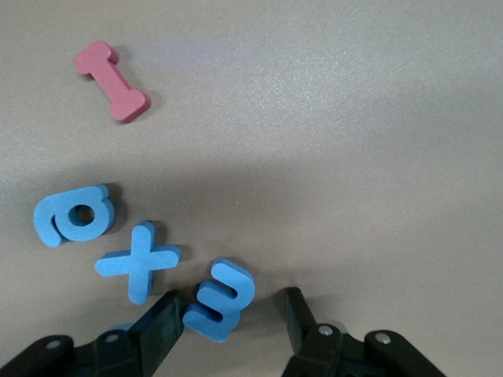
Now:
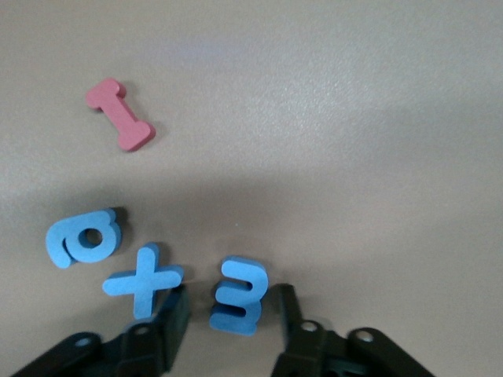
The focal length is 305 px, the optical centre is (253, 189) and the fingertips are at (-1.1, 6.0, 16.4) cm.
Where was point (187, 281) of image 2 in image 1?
[184, 262]
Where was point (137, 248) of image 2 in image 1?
[132, 227]
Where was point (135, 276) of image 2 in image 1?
[130, 256]
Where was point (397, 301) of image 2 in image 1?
[400, 297]
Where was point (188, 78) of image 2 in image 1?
[185, 43]
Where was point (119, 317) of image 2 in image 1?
[113, 299]
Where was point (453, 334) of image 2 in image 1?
[456, 331]
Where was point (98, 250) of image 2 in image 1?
[90, 228]
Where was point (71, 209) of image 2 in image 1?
[61, 184]
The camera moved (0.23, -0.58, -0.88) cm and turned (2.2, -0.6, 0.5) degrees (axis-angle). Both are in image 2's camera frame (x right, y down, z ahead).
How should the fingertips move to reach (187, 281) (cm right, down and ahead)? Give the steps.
Same point in image 1: (184, 262)
Lens distortion: small
With the camera's turn undone = (184, 262) rotated by (-2.2, 0.6, -0.5) degrees = (187, 275)
Shift in y = 275 − 281 = -6 px, too small to triangulate
Estimated depth ≈ 15.5 cm
Right of the camera = (x − centre x) × depth / focal length = (187 − 253) × 15.5 / 305 = -3.4 cm
Down from the camera = (y − centre y) × depth / focal length = (281 − 189) × 15.5 / 305 = 4.7 cm
Offset = (right, down, depth) − fingertips = (-3.4, 4.7, 15.5) − (-1.1, 6.0, 16.4) = (-2.3, -1.3, -0.9) cm
Between the fingers? maybe
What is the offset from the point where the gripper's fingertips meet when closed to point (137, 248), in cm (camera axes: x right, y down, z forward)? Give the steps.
Same point in image 1: (132, 227)
Lens distortion: small
With the camera's turn undone = (132, 227) rotated by (-2.2, 0.6, -0.5) degrees = (135, 240)
Shift in y = 240 − 248 = -8 px, too small to triangulate
Estimated depth ≈ 15.3 cm
Right of the camera = (x − centre x) × depth / focal length = (137 − 253) × 15.3 / 305 = -5.8 cm
Down from the camera = (y − centre y) × depth / focal length = (248 − 189) × 15.3 / 305 = 3.0 cm
Offset = (right, down, depth) − fingertips = (-5.8, 3.0, 15.3) − (-1.1, 6.0, 16.4) = (-4.7, -3.0, -1.1) cm
Between the fingers? no
